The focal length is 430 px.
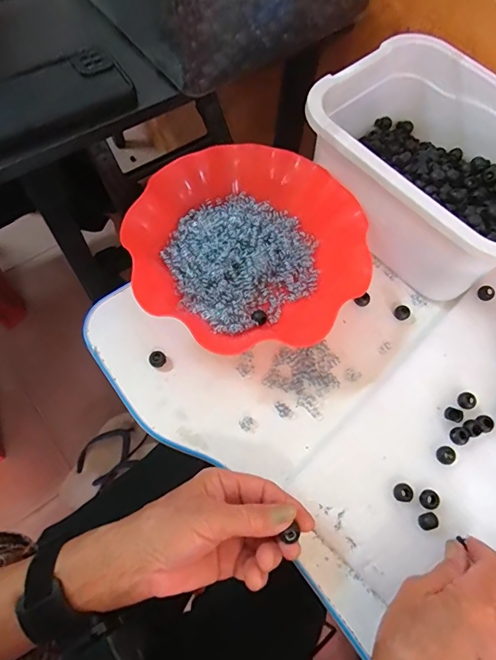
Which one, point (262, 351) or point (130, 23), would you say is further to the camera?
point (130, 23)

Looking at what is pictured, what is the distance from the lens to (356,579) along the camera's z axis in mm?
346

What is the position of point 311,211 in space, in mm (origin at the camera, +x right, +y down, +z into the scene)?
(68, -126, 452)

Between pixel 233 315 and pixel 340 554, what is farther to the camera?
pixel 233 315

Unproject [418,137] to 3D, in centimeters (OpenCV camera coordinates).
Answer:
(20.4, -23.1, 51.0)

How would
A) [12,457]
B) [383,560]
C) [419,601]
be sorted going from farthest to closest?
[12,457]
[383,560]
[419,601]

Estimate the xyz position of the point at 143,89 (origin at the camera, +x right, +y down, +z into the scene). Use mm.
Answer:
(-103, -238, 421)

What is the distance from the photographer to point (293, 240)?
0.45 meters

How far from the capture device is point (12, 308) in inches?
42.70

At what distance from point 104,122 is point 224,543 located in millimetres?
384

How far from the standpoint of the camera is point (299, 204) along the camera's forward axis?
0.46m

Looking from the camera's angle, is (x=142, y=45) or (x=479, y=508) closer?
(x=479, y=508)

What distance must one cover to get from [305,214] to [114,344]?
0.787ft

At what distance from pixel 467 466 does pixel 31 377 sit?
1020mm

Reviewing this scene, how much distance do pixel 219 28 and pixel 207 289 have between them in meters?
0.26

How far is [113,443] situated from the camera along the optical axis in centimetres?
98.5

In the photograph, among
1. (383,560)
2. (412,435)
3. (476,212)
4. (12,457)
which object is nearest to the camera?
(383,560)

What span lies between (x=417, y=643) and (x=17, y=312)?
1.10 meters

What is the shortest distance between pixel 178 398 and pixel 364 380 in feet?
0.59

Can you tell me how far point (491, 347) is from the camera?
1.384ft

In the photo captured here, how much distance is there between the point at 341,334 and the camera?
0.43 metres

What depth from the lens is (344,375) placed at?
41.4 centimetres

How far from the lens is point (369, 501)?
36.3 centimetres
